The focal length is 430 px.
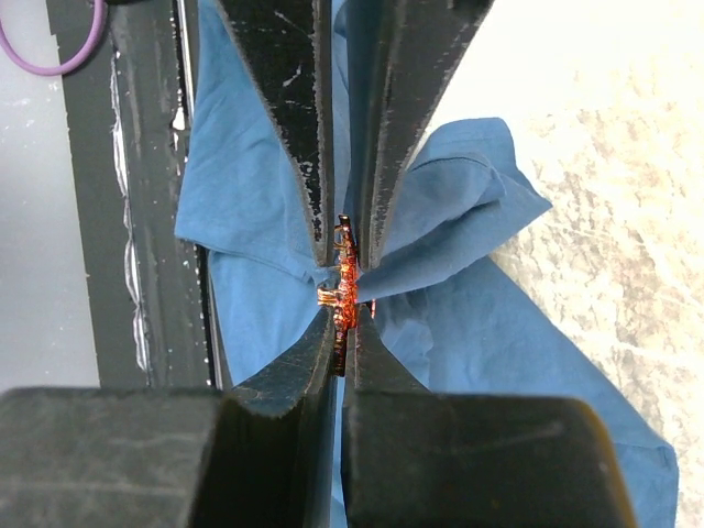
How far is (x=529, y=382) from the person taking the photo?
1.125 feet

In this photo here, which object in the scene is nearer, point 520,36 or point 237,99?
point 520,36

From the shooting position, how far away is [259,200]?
36.8 centimetres

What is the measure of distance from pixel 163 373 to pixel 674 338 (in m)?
0.436

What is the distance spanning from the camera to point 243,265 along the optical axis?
380 mm

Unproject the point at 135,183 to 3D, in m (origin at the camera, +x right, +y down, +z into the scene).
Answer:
(-0.207, -0.073, 0.397)

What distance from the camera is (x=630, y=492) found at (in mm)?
339

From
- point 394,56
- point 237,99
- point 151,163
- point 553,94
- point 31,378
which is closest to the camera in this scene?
point 394,56

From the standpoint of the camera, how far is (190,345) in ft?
1.304

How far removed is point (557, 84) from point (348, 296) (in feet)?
0.988

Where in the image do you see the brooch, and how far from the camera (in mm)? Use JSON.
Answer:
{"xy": [345, 281], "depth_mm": 126}

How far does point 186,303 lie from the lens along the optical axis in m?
0.396

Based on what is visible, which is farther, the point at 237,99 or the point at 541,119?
the point at 237,99

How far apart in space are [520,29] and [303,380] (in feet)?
1.169

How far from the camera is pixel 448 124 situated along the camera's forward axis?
345 millimetres

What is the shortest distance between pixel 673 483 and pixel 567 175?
0.832 feet

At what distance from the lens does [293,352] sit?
99mm

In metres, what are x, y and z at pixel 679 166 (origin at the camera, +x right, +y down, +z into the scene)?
(0.243, -0.072, 0.325)
